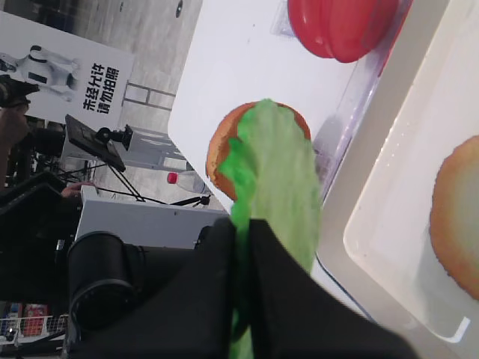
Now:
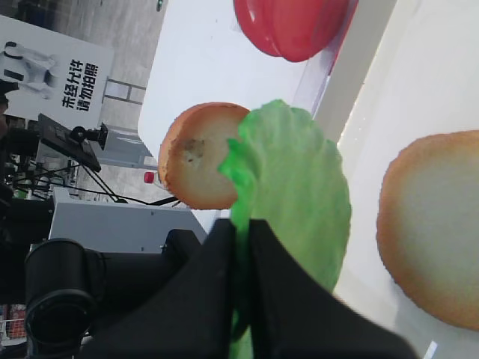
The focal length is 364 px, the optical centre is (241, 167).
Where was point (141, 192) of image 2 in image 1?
[155, 194]
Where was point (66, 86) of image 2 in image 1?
[88, 89]
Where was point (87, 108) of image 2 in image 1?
[107, 111]
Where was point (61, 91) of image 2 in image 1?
[83, 94]
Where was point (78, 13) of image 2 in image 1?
[98, 18]
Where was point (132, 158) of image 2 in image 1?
[153, 160]
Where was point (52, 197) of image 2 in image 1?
[79, 194]
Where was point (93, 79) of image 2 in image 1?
[113, 83]
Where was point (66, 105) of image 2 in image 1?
[87, 107]
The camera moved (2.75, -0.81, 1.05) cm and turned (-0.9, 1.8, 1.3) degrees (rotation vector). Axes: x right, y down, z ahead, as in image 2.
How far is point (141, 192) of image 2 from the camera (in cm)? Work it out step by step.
In image 1: (155, 194)
Lens distortion: small
With the camera's turn undone = (155, 194) rotated by (0.9, -1.8, -1.3) degrees = (144, 191)
Disparity in x = 144 - 141 = 3 px, too small to triangulate
Depth ≈ 292.0 cm
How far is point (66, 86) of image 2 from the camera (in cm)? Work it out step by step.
In image 1: (88, 89)
Lens distortion: small
With the camera's turn undone = (88, 89) rotated by (0.9, -1.8, -1.3) degrees = (72, 86)
Disparity in x = 72 - 66 = 6 px, too small to triangulate
Depth ≈ 229.4 cm
